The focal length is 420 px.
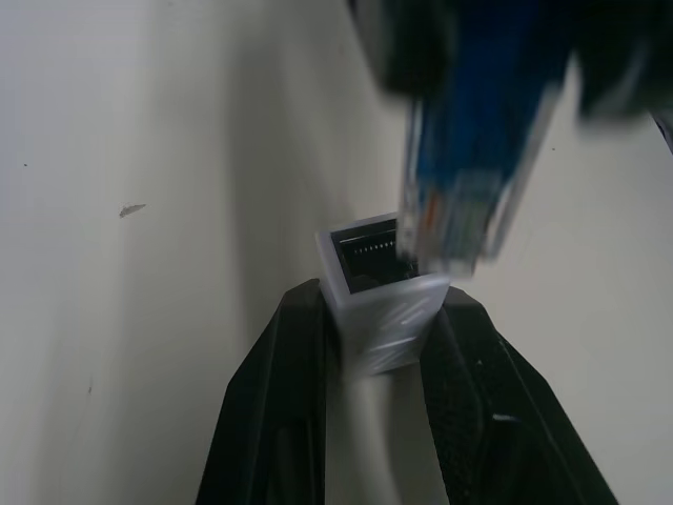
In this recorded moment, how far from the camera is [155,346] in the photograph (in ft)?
0.316

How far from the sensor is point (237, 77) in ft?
0.460

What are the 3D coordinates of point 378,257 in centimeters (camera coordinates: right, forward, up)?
(0.8, 7.7, -0.1)

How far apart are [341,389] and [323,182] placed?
0.059 m

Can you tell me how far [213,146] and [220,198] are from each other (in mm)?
20

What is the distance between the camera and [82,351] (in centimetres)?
9.5

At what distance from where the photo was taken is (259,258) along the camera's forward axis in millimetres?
108

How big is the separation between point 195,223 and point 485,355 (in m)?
0.081

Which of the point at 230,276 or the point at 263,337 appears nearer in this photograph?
the point at 263,337

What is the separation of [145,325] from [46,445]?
0.100 feet

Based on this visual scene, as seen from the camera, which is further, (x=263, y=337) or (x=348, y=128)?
(x=348, y=128)

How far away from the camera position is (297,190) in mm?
119

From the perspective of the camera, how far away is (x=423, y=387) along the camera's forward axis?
82mm

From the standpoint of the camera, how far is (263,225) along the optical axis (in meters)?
0.113

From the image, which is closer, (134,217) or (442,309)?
(442,309)

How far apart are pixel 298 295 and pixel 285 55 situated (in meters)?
0.102

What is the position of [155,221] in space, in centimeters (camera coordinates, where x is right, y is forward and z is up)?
(-4.9, 11.2, 0.9)

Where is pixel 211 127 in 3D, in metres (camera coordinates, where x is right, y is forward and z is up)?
(-0.039, 0.129, 0.040)

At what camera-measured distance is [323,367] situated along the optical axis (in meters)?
0.070

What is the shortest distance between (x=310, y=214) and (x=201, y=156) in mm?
39

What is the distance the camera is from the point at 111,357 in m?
0.095
